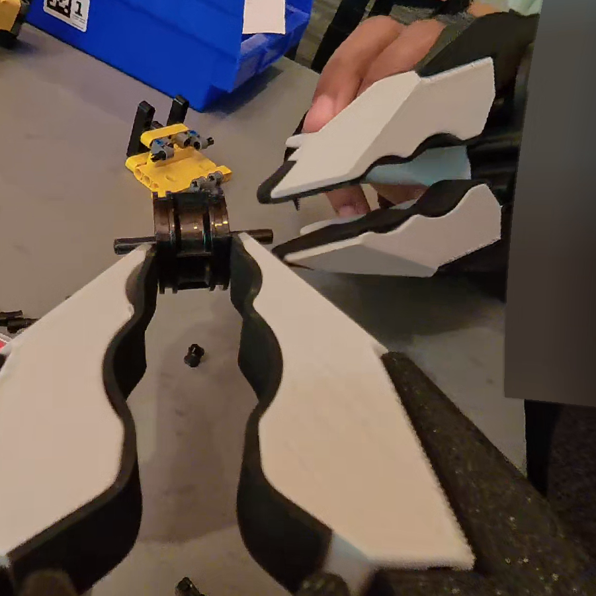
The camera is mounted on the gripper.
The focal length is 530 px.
Input: How far into the scene is the spot at column 233, row 507, counting from the camera? Reply in plain English.
Output: Looks like 0.198 meters.
Input: How far into the scene is the spot at column 514, row 498, counting from the camera? Reply in plain English.
Output: Looks like 0.077 meters.
Input: How far into the scene is the spot at column 138, row 11, counting from the camera? Reply in plain English.
Output: Looks like 0.376 meters.
Input: How far into the scene is the spot at column 346, row 567, counting from the camera? Reply in plain English.
Output: Looks like 0.066 meters.
Input: How far into the scene is the spot at column 161, row 186, counting from the camera? Reply in plain English.
Output: Looks like 0.310 meters.
